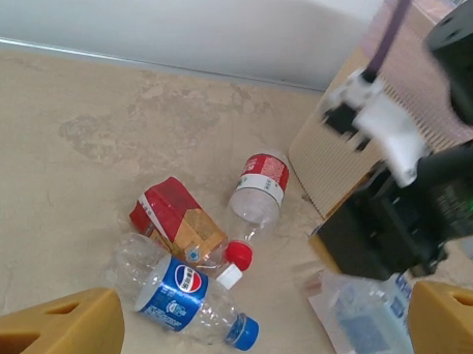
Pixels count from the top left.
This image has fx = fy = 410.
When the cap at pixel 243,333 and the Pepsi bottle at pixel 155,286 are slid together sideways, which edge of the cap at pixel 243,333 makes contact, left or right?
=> left
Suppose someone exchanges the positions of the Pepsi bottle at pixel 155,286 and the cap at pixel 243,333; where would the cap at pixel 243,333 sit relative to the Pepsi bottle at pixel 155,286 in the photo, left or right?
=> left
